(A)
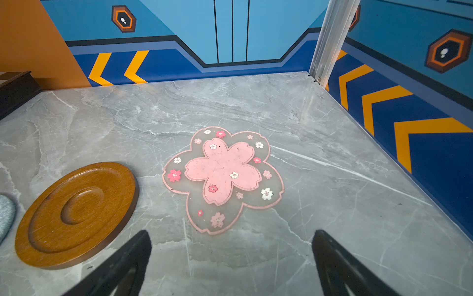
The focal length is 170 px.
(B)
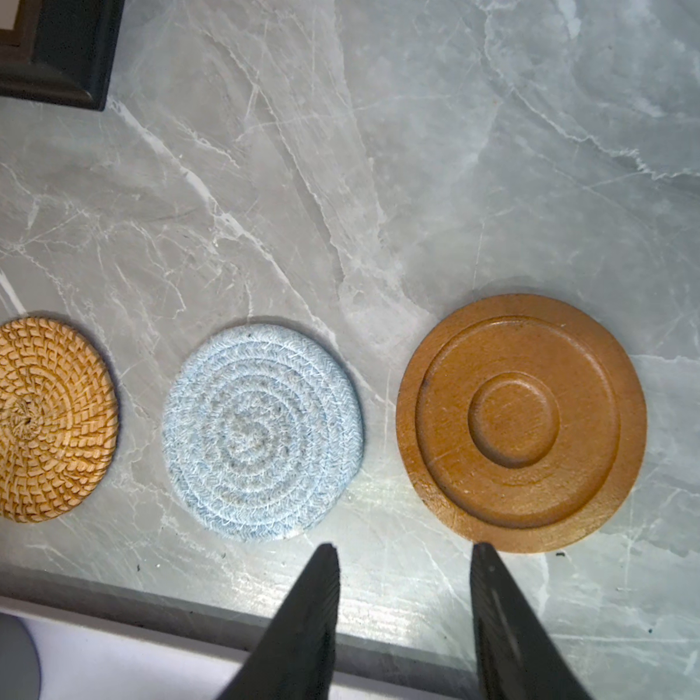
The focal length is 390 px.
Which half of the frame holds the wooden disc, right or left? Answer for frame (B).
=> right
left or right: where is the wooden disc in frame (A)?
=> left
